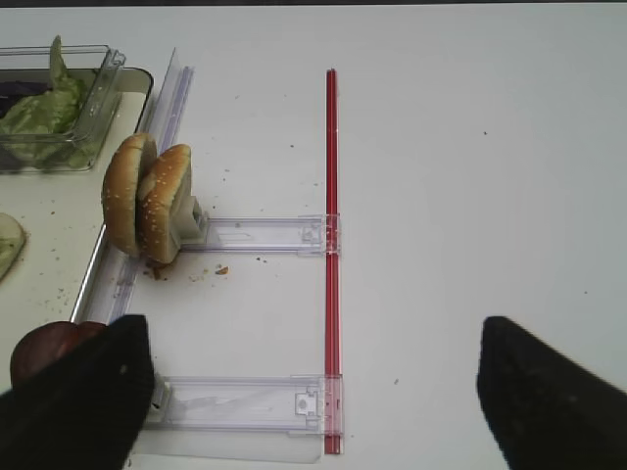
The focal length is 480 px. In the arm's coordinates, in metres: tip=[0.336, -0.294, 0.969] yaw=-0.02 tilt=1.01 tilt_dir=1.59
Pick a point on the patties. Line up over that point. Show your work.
Patties: pixel (45, 349)
Spot straight below the gripper: below the image
Error right in the image ≈ -0.163 m
Error up in the image ≈ 0.060 m
Image right, in the arm's axes = (cos(yaw), sin(yaw)) = (cos(-0.02), sin(-0.02)) = (1.000, -0.020)
Image up, in the arm's axes = (-sin(yaw), cos(yaw)) = (0.020, 1.000)
Move = error right × image right + error up × image up = -0.163 × (1.000, -0.020) + 0.060 × (0.020, 1.000) = (-0.162, 0.063) m
New position = tip + move = (0.336, -0.294) + (-0.162, 0.063) = (0.174, -0.231) m
Length of the move = √((-0.162)² + 0.063²) = 0.174 m
Lined up before the move (within 0.02 m)? 0.174 ≥ 0.02, so no
